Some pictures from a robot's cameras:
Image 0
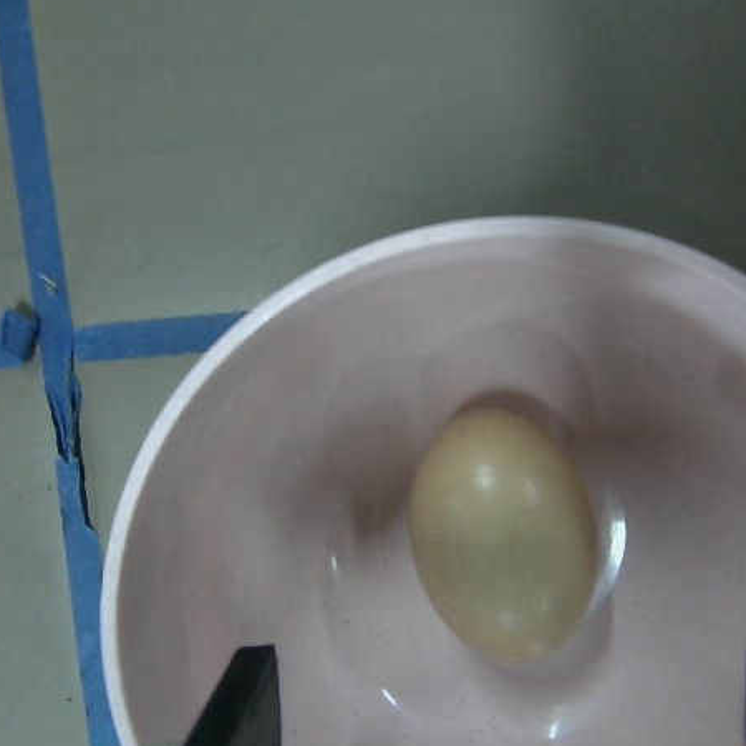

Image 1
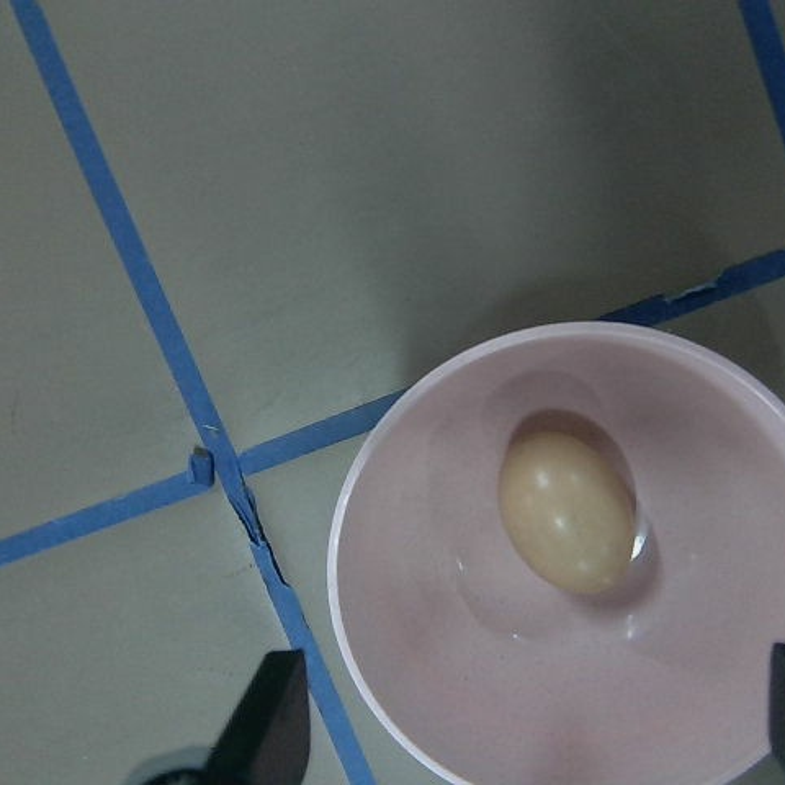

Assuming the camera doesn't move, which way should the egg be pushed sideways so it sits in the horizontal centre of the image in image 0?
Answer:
Left.
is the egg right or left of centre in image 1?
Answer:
Right.
